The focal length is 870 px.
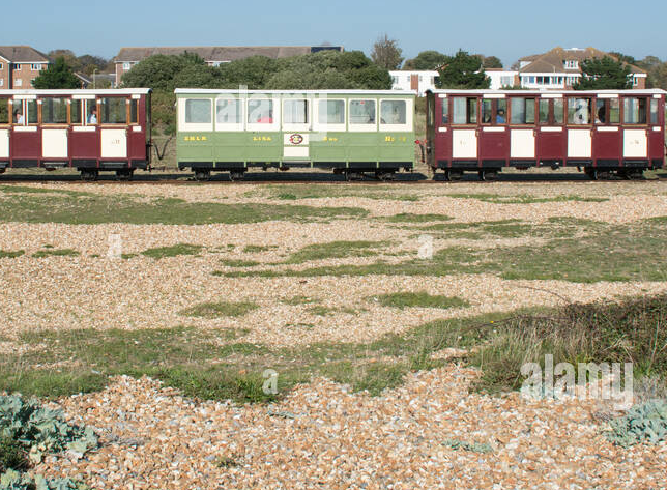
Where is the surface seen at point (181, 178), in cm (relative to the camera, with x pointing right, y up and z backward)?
(-571, 249, -3233)

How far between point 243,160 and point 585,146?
12.6 meters

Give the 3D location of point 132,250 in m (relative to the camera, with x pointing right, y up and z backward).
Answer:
(-4.23, -0.11, -18.12)

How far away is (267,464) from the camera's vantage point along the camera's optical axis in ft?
24.0

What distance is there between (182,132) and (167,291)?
17392 millimetres

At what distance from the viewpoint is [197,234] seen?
66.4 ft

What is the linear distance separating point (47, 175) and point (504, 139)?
1777cm

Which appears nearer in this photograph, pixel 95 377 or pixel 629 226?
pixel 95 377

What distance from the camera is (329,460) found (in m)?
7.42

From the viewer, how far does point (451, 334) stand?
38.1ft

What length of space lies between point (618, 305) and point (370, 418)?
480 cm

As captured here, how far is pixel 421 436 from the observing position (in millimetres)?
8024

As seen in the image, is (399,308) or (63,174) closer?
(399,308)

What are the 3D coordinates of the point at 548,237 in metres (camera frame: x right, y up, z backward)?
(4.80, 0.20, -20.02)

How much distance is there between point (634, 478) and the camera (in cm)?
721

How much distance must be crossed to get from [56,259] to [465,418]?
10.8 m

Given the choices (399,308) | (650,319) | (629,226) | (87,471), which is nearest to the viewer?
(87,471)

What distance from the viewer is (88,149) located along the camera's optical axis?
102 feet

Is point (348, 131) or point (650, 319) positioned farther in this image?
point (348, 131)

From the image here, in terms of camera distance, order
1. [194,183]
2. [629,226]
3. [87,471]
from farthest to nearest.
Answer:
[194,183]
[629,226]
[87,471]

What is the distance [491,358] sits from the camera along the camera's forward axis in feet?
33.0

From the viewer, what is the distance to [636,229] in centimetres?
2101

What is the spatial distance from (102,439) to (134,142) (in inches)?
969
